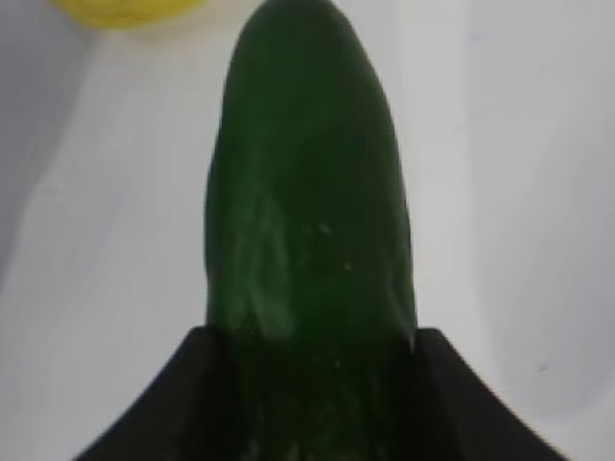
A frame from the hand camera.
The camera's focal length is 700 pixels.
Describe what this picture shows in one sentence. A long dark green vegetable that looks like a cucumber is seen up close between two black gripper fingers, over a pale surface with part of something yellow at the top left.
How far into the scene is the spot at (247,150), counting from the camera? Roughly 108 mm.
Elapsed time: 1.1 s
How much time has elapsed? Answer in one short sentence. The elapsed time is 1.1 s.
Is the cucumber at (310,180) less than 61 mm away from where the picture was taken? True or false? False.
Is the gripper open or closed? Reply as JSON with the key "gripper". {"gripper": "open"}
Estimate the distance between the camera and the spot at (215,437). Roughly 101 mm.
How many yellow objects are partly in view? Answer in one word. One
